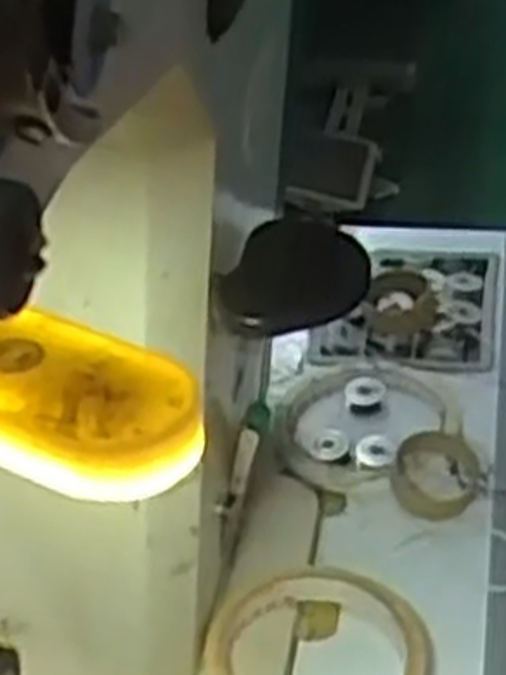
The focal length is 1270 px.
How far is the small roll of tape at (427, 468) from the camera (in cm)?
58.5
